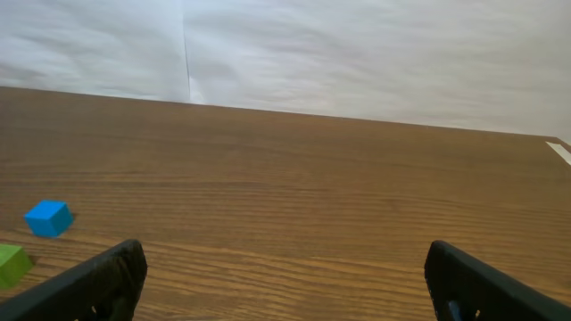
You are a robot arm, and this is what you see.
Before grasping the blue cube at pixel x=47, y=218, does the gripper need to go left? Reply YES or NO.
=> YES
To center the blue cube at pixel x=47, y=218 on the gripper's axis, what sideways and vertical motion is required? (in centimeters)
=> left 24.5; down 11.6
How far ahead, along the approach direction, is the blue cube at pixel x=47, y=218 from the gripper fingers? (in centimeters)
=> 15.6
